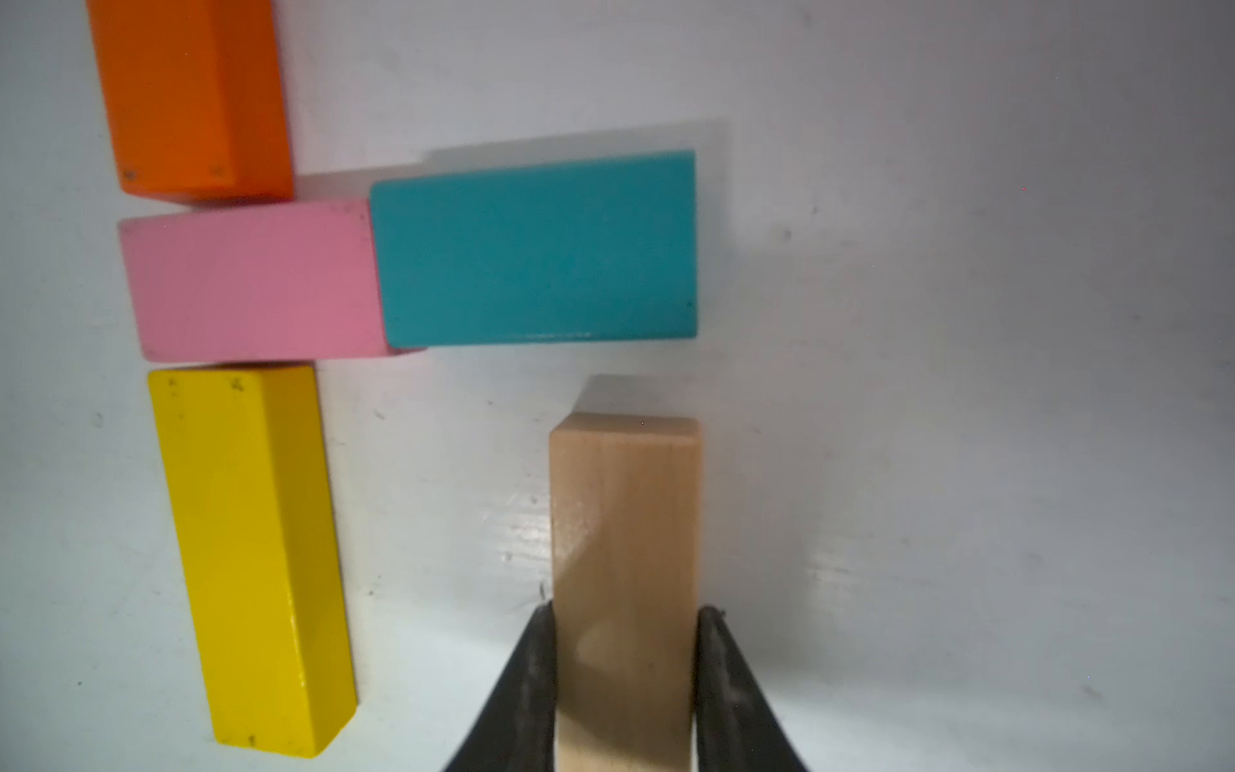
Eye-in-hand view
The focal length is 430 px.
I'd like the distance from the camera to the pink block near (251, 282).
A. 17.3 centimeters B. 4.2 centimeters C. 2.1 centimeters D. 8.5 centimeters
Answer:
D.
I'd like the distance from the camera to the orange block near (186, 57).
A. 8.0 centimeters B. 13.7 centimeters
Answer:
A.
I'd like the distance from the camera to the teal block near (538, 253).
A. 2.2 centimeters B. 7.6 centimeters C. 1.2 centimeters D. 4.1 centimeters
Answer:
B.
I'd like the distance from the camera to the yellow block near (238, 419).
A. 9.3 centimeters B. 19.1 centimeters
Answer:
A.
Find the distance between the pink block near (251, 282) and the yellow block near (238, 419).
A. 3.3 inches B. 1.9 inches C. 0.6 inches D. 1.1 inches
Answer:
D.
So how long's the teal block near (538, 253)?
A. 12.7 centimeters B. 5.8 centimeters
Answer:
B.
